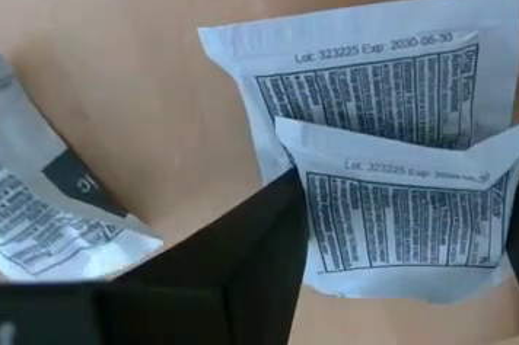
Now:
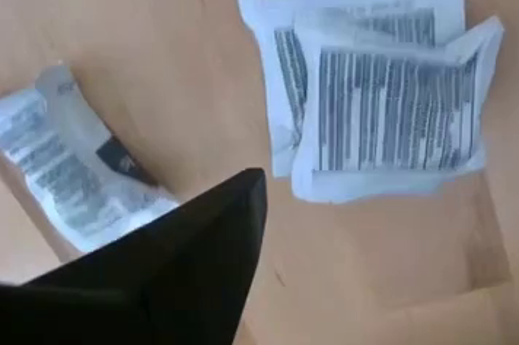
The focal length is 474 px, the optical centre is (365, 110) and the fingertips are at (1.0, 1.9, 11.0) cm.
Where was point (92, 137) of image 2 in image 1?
[38, 151]
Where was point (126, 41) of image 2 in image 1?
[80, 23]
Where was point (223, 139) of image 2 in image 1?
[210, 153]
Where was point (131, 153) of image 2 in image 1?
[92, 171]
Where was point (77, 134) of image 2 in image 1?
[17, 147]
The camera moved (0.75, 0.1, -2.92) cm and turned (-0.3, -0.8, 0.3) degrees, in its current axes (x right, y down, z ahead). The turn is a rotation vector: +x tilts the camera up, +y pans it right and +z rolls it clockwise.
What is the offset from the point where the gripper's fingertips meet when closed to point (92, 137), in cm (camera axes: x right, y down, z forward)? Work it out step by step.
In image 1: (38, 151)
Lens distortion: small
Without the rotation = (38, 151) rotated by (0.3, 0.8, -0.3) degrees = (48, 150)
Disparity in x = 48 − 92 = -44 px
Pixels from centre = 48 − 365 = -317 px
Depth = (focal length × move right − pixels from centre × move ahead) ÷ disparity = (474 × 0.75 − (-317) × (-2.92)) ÷ (-44) = (355.5 − 925.64) ÷ (-44) = -570.14 ÷ (-44) = 13.0 cm
Right of the camera = (x − centre x) × depth ÷ focal length = (92 − 365) × 13.0 ÷ 474 = -7.5 cm
Down from the camera = (y − centre y) × depth ÷ focal length = (137 − 110) × 13.0 ÷ 474 = 0.7 cm
Offset = (right, down, depth) − fingertips = (-7.5, 0.7, 13.0) − (1.0, 1.9, 11.0) = (-8.5, -1.2, 2.0) cm
Between the fingers? no
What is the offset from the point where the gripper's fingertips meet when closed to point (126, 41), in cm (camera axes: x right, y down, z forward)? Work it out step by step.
In image 1: (80, 23)
Lens distortion: small
Without the rotation = (80, 23) rotated by (0.3, 0.8, -0.3) degrees = (88, 23)
Disparity in x = 88 − 126 = -38 px
Pixels from centre = 88 − 365 = -277 px
Depth = (focal length × move right − pixels from centre × move ahead) ÷ disparity = (474 × 0.75 − (-277) × (-2.92)) ÷ (-38) = (355.5 − 808.84) ÷ (-38) = -453.34 ÷ (-38) = 11.9 cm
Right of the camera = (x − centre x) × depth ÷ focal length = (126 − 365) × 11.9 ÷ 474 = -6.0 cm
Down from the camera = (y − centre y) × depth ÷ focal length = (41 − 110) × 11.9 ÷ 474 = -1.7 cm
Offset = (right, down, depth) − fingertips = (-6.0, -1.7, 11.9) − (1.0, 1.9, 11.0) = (-7.0, -3.6, 0.9) cm
Between the fingers? no
